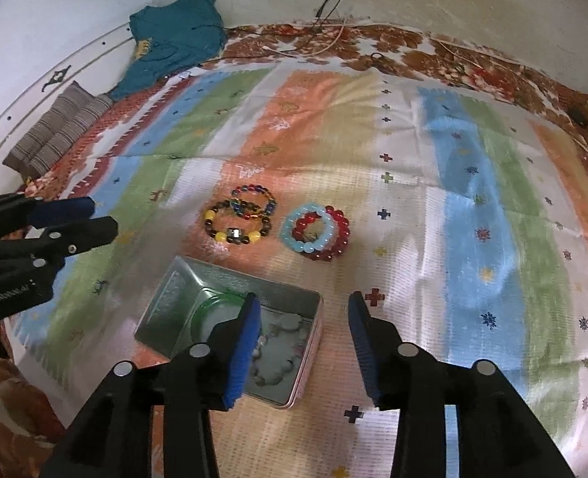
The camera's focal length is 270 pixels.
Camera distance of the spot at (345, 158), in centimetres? About 37.2 cm
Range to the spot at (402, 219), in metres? About 0.307 m
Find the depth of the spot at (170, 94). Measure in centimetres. About 59.9 cm
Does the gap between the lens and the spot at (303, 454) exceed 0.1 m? Yep
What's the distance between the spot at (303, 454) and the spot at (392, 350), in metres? About 0.174 m
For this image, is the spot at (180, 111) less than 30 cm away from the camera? Nope
